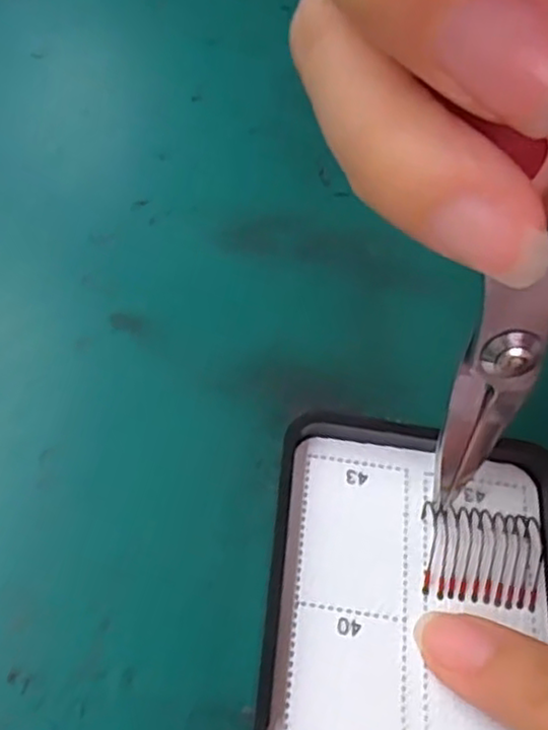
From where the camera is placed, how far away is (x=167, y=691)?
0.396 ft

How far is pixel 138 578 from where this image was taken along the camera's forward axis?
13.0cm

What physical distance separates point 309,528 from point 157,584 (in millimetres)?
31

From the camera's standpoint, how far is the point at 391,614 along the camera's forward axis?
0.423ft

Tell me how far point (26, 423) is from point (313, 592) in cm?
6.8

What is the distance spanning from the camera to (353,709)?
120mm

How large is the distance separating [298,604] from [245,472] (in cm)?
3.0

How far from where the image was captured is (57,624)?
4.83 inches

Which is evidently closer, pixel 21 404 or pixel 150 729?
pixel 150 729

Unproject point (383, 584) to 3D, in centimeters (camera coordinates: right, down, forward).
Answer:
(2.0, 4.2, 13.2)

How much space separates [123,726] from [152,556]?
0.030 metres

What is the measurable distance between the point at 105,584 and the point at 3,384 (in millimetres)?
49

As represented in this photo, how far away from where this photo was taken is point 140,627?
0.126m

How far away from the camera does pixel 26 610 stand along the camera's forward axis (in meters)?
0.123

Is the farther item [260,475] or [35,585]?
[260,475]

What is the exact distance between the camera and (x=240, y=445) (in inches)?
5.82

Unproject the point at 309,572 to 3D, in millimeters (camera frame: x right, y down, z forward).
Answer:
(6, 39, 131)

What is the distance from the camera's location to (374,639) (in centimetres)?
12.6

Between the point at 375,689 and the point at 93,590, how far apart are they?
5.4 centimetres

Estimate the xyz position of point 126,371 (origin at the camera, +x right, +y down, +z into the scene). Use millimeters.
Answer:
(-33, 2, 153)
